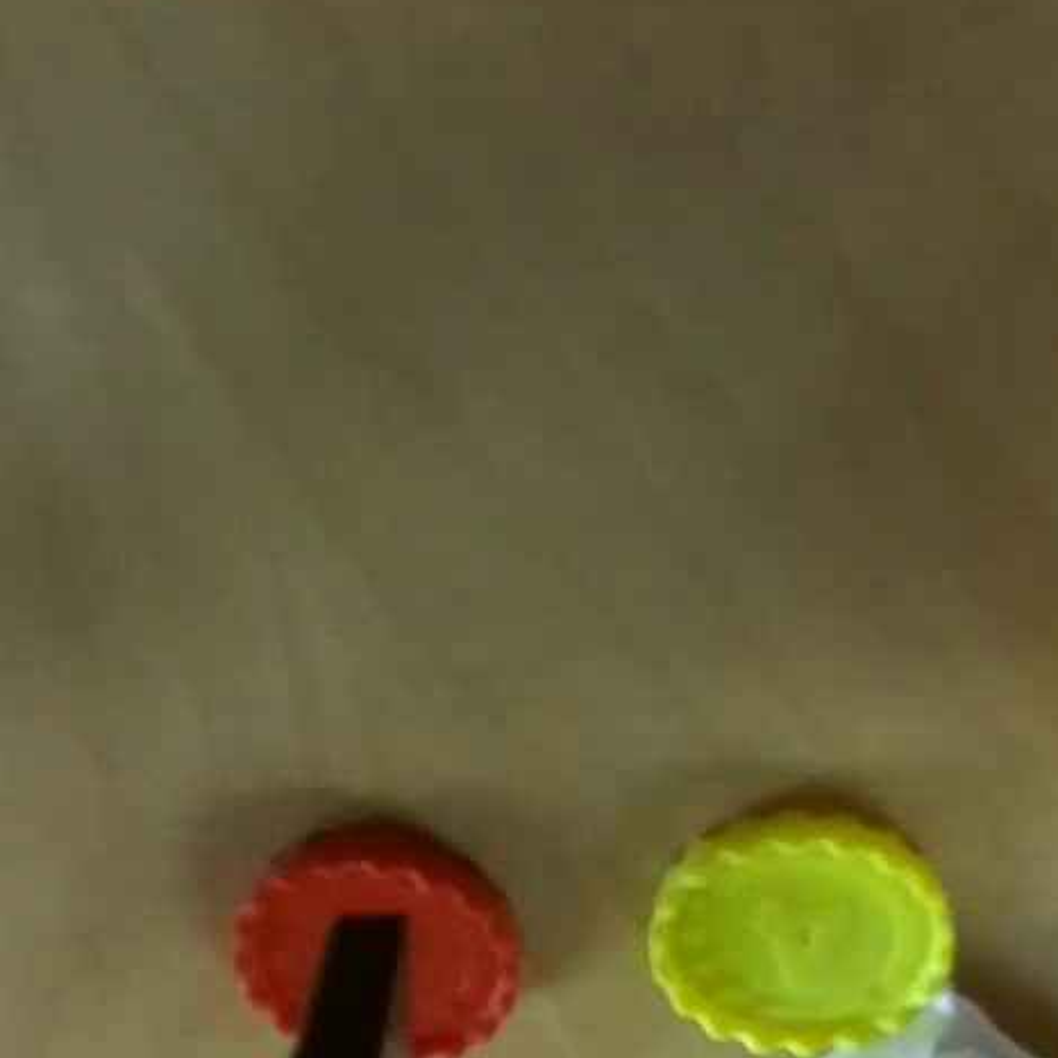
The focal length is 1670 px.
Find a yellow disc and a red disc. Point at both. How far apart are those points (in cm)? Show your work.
Yellow disc: at (800, 936), depth ≈ 17.9 cm
Red disc: at (462, 927), depth ≈ 18.2 cm
Offset across the image ≈ 3.6 cm
Depth offset = 18.2 - 17.9 = 0.3 cm
Total distance = √(offset across the image² + depth offset²) = √(3.6² + 0.3²) = 3.6 cm
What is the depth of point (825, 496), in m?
0.151
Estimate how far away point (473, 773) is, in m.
0.175
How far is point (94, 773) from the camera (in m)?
0.180
